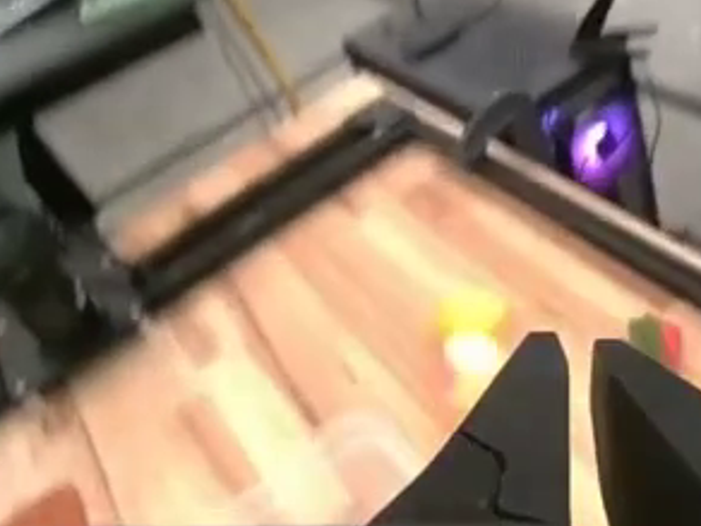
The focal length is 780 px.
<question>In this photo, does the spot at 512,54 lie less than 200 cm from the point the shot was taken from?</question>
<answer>yes</answer>
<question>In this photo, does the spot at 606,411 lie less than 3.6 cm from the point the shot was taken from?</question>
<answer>no</answer>
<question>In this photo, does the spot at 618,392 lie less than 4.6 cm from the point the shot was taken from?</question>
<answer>no</answer>
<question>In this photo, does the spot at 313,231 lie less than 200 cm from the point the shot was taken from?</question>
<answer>yes</answer>
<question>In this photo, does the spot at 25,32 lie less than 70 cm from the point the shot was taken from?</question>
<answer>no</answer>
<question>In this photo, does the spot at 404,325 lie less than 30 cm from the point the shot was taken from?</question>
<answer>no</answer>
